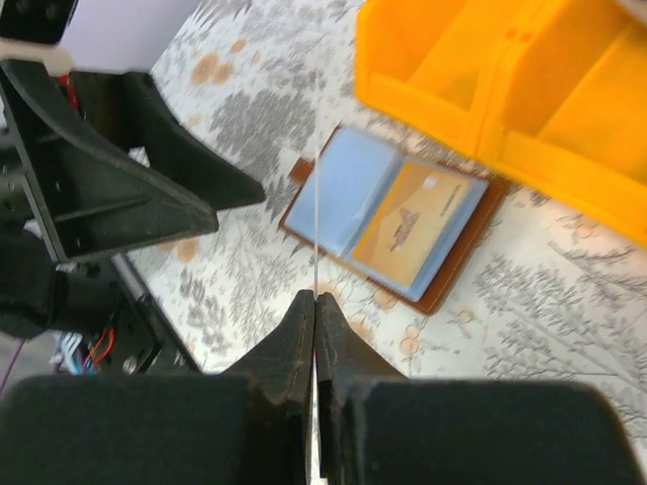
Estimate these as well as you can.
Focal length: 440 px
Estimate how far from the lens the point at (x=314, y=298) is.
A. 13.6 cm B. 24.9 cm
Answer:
A
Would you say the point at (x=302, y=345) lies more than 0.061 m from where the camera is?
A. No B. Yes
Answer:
B
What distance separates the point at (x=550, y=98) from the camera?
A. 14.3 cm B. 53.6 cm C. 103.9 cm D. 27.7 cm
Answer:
D
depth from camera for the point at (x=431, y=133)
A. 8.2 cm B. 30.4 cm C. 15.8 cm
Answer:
B
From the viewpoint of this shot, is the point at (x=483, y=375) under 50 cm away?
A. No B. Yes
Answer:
B
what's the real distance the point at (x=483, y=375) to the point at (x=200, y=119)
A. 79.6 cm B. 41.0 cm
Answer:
B
